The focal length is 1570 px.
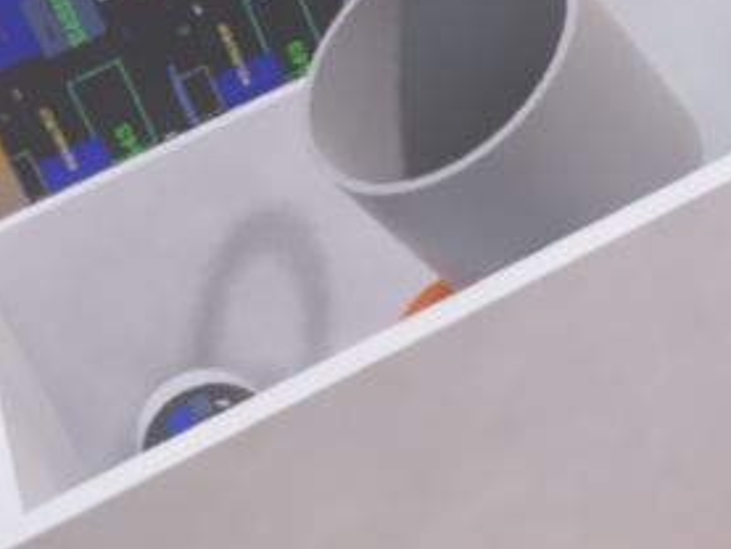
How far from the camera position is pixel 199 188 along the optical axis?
58.1 centimetres

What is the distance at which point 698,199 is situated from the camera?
1.176ft

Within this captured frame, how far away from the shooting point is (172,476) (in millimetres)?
340

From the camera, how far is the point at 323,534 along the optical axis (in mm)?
354

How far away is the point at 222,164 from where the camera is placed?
581mm

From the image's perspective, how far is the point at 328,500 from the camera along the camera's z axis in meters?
0.352

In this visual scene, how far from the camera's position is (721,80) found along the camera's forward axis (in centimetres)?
63.0

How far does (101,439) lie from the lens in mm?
596

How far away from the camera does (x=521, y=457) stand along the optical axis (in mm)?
363
